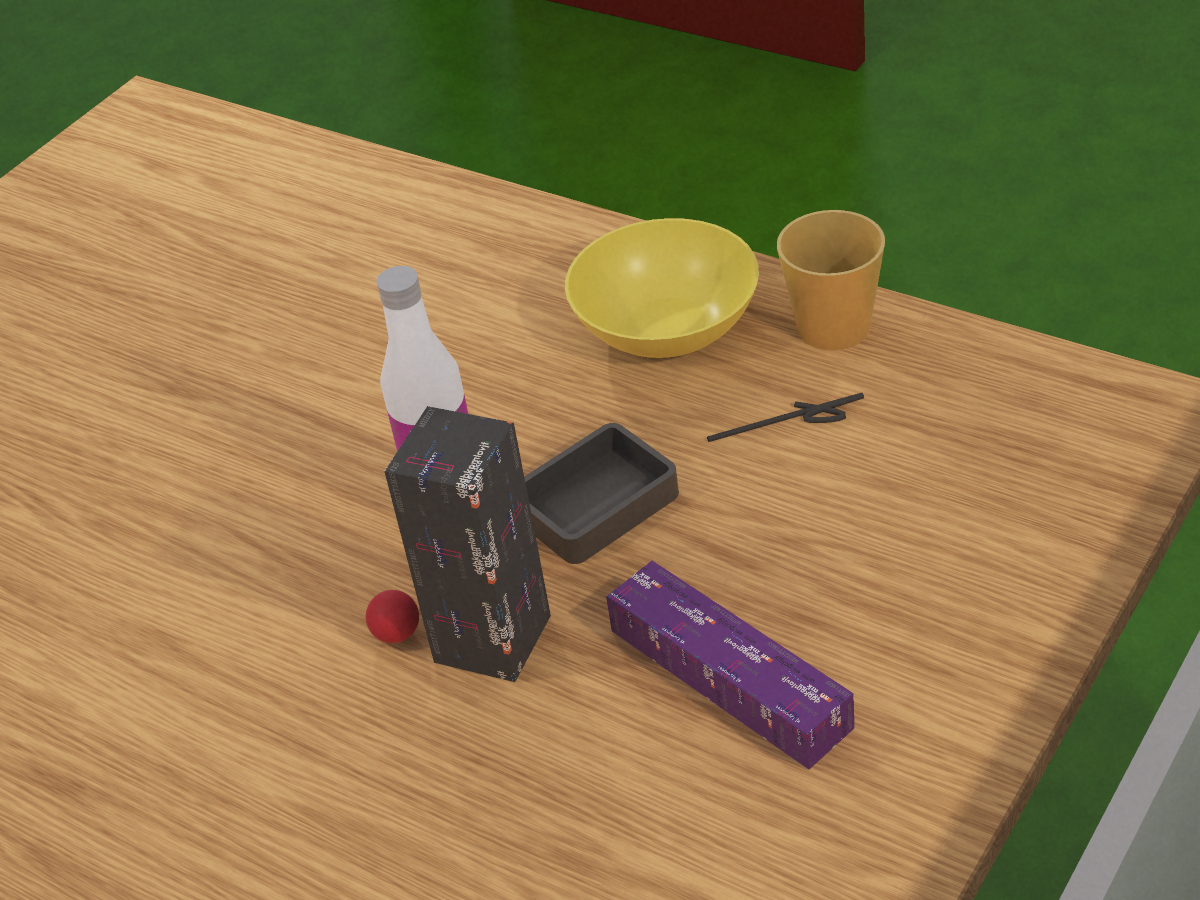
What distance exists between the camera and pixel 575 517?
59.69 inches

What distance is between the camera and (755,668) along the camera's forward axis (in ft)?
4.38

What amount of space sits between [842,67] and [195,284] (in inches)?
62.89

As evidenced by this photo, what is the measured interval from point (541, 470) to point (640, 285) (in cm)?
25.8

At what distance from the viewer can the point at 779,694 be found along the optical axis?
131.7cm

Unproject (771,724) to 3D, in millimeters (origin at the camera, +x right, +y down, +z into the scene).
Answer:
(117, 188, 1320)

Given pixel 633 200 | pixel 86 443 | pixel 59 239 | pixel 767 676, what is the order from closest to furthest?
pixel 767 676 < pixel 86 443 < pixel 59 239 < pixel 633 200

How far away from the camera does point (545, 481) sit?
1.53 metres

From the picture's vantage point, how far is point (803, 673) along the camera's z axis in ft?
4.36

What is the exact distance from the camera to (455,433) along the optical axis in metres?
1.31

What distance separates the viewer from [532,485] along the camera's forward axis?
1.52 meters

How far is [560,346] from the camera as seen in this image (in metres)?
1.68

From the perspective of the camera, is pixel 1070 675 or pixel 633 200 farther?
pixel 633 200

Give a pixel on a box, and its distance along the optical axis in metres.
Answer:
(732, 664), 1.341 metres

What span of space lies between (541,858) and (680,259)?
61.9 centimetres

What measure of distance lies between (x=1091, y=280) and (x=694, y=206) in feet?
1.97

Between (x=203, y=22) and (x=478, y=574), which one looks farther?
(x=203, y=22)

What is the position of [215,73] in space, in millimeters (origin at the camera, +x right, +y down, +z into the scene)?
(-665, -651, 3336)
